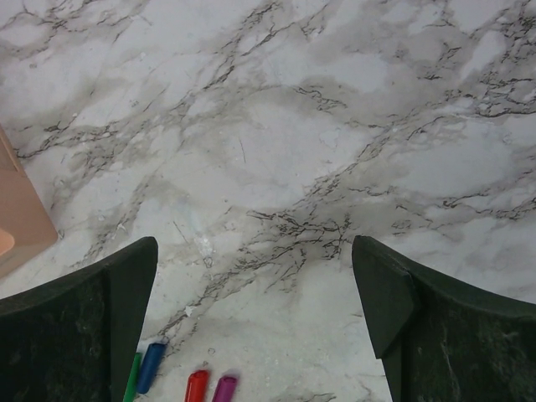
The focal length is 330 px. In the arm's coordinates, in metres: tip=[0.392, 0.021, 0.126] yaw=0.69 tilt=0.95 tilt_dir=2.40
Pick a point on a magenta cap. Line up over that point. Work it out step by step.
Magenta cap: at (228, 383)
Going straight down, the gripper lands at: (285, 234)
Gap right in the picture ≈ -0.045 m
Gap up in the picture ≈ -0.116 m
Picture right, in the arm's axes = (cos(yaw), sin(yaw)) = (cos(0.69), sin(0.69)) = (0.771, 0.637)
Picture up, in the arm's axes = (-sin(yaw), cos(yaw)) = (-0.637, 0.771)
Move = gap right · picture right + gap up · picture up = -0.045 · (0.771, 0.637) + (-0.116) · (-0.637, 0.771) = (0.039, -0.118) m
Goal = tip + move = (0.392, 0.021) + (0.039, -0.118) = (0.431, -0.097) m
Distance to move = √(0.039² + (-0.118)²) = 0.124 m
Lined up to begin with (within 0.02 m)? 0.124 ≥ 0.02, so no
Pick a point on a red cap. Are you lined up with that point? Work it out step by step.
Red cap: at (198, 381)
Going straight down, the gripper lands at: (285, 234)
Gap right in the picture ≈ -0.069 m
Gap up in the picture ≈ -0.115 m
Picture right, in the arm's axes = (cos(yaw), sin(yaw)) = (cos(0.69), sin(0.69)) = (0.771, 0.637)
Picture up, in the arm's axes = (-sin(yaw), cos(yaw)) = (-0.637, 0.771)
Move = gap right · picture right + gap up · picture up = -0.069 · (0.771, 0.637) + (-0.115) · (-0.637, 0.771) = (0.020, -0.133) m
Goal = tip + move = (0.392, 0.021) + (0.020, -0.133) = (0.412, -0.112) m
Distance to move = √(0.020² + (-0.133)²) = 0.134 m
Lined up (within 0.02 m)? 0.134 ≥ 0.02, so no
